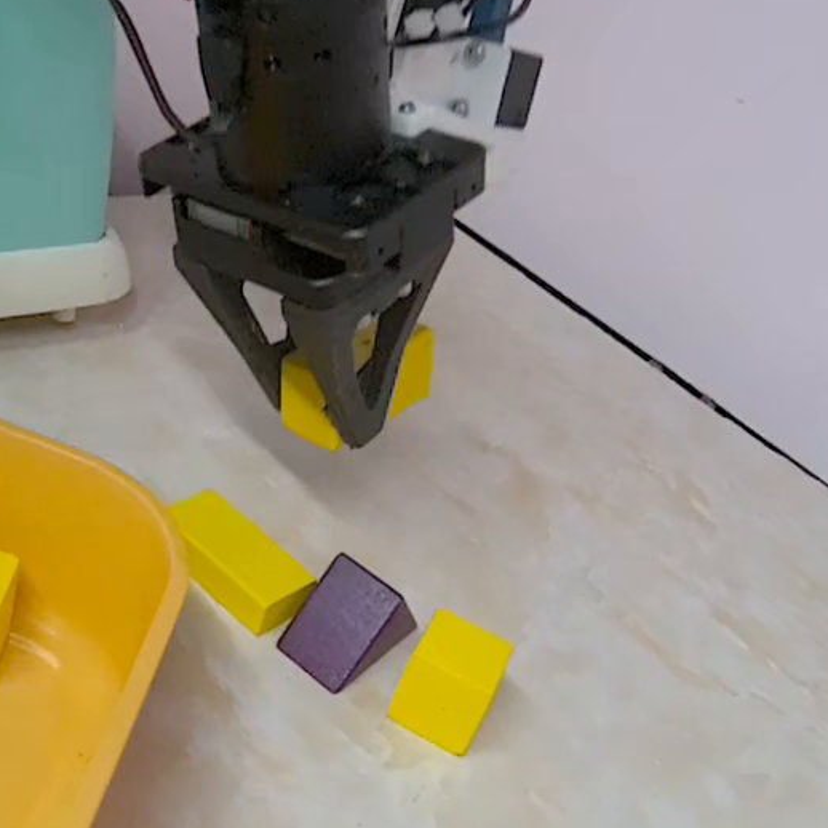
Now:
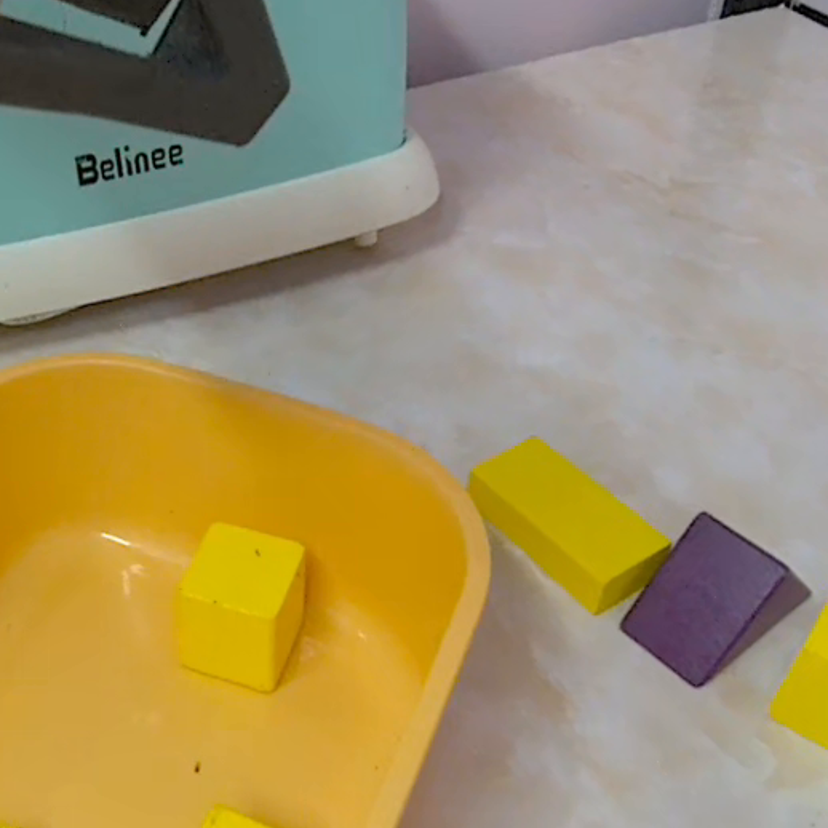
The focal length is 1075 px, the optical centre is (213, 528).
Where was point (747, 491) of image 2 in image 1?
[370, 546]
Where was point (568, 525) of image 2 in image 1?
[237, 562]
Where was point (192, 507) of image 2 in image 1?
out of view
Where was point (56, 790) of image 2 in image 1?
out of view
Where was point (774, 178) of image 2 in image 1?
hidden
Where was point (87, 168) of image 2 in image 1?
out of view
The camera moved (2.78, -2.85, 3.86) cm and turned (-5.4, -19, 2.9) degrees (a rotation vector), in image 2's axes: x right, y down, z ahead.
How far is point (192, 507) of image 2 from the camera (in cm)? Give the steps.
In image 1: out of view, so can't triangulate
Estimated depth ≈ 33.8 cm
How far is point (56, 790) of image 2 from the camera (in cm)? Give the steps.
In image 1: out of view, so can't triangulate
Estimated depth ≈ 29.5 cm
